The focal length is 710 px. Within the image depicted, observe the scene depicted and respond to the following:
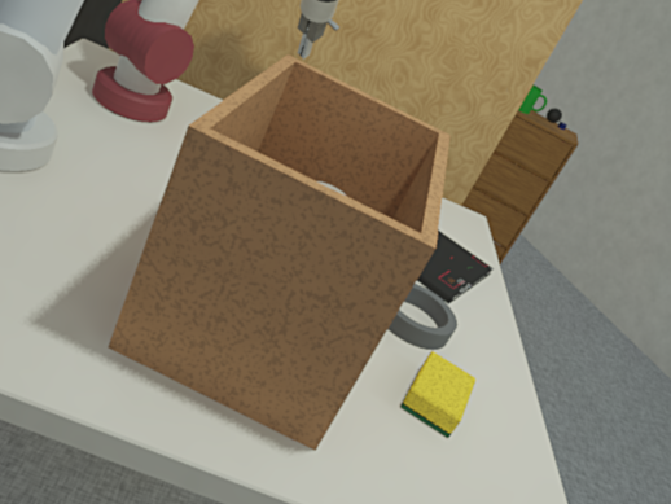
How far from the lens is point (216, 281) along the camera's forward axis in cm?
56.0

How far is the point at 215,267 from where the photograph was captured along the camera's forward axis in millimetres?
555

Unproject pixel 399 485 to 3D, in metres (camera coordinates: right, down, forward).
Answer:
(0.056, 0.203, 0.624)

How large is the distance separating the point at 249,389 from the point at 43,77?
1.270ft

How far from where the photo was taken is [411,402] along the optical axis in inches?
27.81

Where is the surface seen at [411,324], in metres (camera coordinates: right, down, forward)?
(0.086, 0.082, 0.808)

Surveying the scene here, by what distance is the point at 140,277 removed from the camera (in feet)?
1.876

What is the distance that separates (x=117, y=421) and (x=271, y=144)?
0.377 meters

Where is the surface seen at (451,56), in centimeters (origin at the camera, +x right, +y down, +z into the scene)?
(22.1, -37.4, 134.8)

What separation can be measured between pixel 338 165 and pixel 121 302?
0.950ft

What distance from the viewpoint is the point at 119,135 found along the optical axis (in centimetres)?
93.9

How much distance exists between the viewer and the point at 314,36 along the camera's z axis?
1196 millimetres

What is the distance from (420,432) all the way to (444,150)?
281mm

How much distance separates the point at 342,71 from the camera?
137.5 cm

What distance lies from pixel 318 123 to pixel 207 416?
0.353 metres

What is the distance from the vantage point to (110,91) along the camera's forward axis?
969mm

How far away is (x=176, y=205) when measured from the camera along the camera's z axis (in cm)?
53.8
